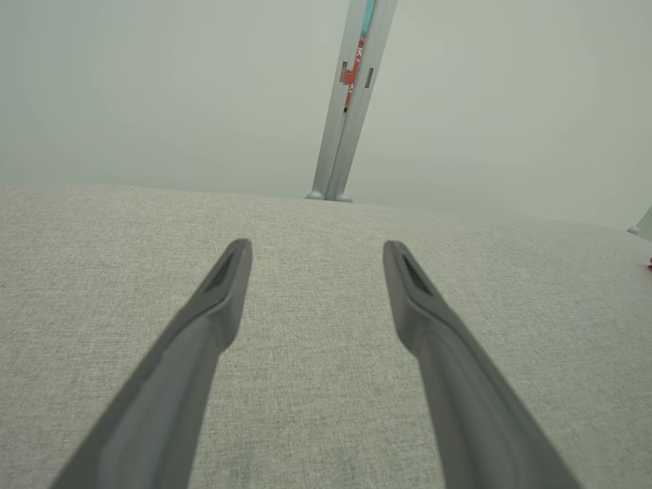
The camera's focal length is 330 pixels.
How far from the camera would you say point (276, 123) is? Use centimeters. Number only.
61.8
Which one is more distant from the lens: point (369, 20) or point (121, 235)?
point (369, 20)
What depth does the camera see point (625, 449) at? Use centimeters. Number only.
20.4
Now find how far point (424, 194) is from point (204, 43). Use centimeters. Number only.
54.9
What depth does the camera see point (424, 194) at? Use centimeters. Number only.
78.5
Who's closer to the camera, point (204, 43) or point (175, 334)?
point (175, 334)
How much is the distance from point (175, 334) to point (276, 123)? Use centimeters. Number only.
60.7
